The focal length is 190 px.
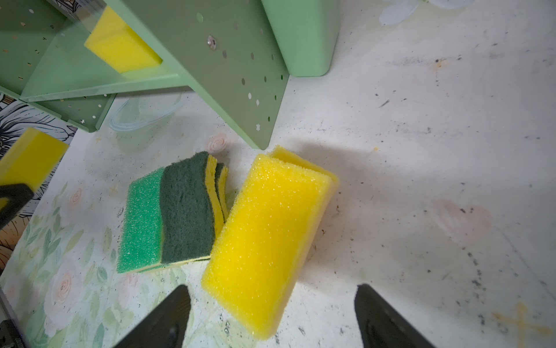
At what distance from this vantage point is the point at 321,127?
0.233 meters

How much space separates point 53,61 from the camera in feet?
1.147

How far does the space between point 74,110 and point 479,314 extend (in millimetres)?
720

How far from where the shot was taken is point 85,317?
0.304m

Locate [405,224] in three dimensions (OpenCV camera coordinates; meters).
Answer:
(0.116, 0.034, 0.171)

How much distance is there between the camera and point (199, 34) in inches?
5.78

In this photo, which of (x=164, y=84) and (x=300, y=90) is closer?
(x=164, y=84)

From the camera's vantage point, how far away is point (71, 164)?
0.493 m

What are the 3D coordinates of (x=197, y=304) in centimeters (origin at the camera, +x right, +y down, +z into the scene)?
(-8.8, 13.3, 23.0)

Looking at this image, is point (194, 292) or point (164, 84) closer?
point (164, 84)

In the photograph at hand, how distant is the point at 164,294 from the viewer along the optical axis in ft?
0.833

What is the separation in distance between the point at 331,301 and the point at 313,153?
0.464 ft

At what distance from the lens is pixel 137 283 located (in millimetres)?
279

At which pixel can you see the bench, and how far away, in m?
(421, 135), 0.187 m

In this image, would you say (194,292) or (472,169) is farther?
(194,292)

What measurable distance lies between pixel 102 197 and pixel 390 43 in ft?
1.750

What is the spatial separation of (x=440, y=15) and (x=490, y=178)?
0.589 feet

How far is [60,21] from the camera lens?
1.376ft
